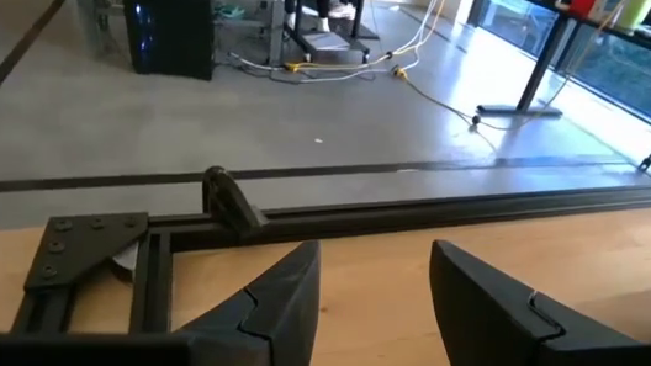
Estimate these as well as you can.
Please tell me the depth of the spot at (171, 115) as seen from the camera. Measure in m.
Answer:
2.270 m
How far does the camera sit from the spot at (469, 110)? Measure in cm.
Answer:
297.4 cm
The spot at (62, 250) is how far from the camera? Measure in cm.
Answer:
25.8 cm
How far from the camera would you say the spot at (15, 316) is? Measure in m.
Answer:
0.225 m
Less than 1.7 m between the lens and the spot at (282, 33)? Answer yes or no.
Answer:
no
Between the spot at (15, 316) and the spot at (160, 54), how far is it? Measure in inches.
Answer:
107.5 in
